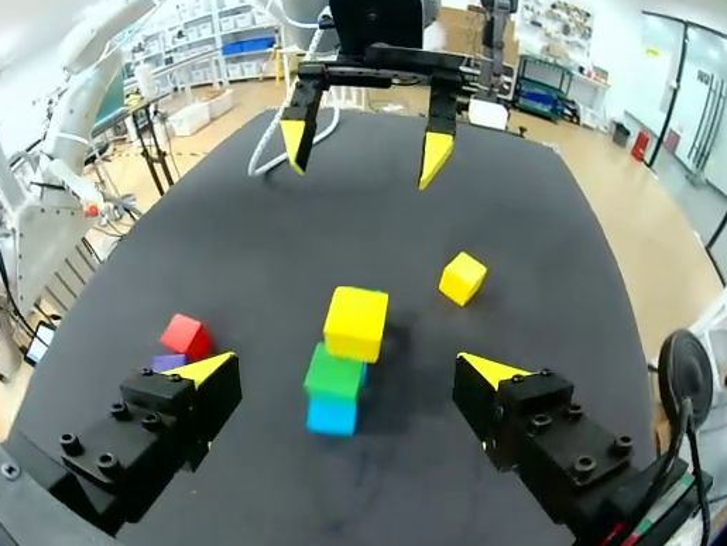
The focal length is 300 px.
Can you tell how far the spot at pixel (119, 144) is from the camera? Its depth is about 2.476 metres.
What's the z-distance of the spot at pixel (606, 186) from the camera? 1.909 metres, roughly.
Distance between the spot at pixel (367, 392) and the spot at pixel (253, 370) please Around 0.094 metres.
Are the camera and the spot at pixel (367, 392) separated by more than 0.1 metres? Yes.
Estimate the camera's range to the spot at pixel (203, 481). It's about 0.158 metres away.
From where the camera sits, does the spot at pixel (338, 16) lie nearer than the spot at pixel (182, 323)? Yes.
